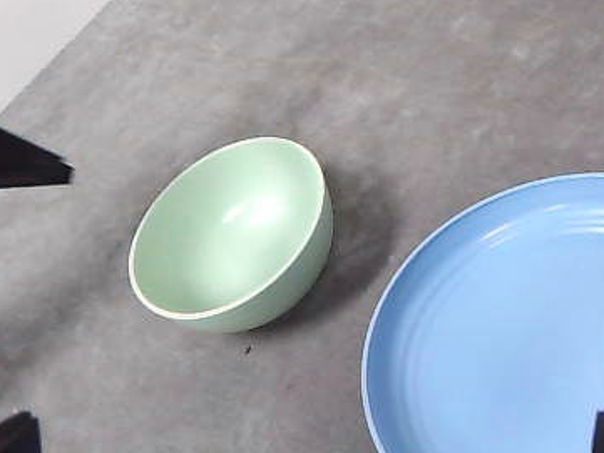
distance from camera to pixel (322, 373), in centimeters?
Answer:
42.5 centimeters.
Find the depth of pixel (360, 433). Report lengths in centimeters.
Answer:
39.2 centimeters.
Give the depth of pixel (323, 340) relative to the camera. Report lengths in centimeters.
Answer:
43.9 centimeters.
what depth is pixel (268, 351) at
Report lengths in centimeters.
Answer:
45.2 centimeters.
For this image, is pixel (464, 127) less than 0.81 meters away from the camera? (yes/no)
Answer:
Yes.
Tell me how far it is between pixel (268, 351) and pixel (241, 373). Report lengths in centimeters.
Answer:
2.1 centimeters.
